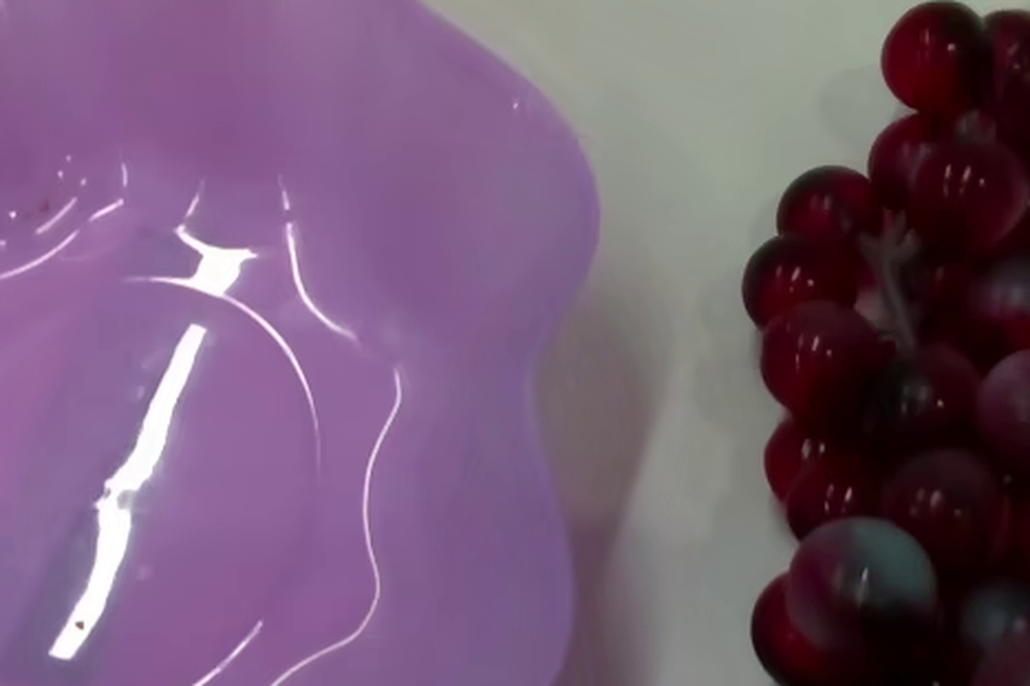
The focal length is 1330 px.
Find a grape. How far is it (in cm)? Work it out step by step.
Position in the image: (975, 455)
Endpoints: (904, 461), (990, 540)
Apparent size = √((990 - 904)² + (540 - 461)²) = 117 px
Real size ≈ 1.6 cm
Distance = focal length · real size / apparent size = 1330 · 1.6 / 117 = 18.2 cm
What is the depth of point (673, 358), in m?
0.243
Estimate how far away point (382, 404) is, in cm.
24.9
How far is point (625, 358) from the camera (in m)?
0.245
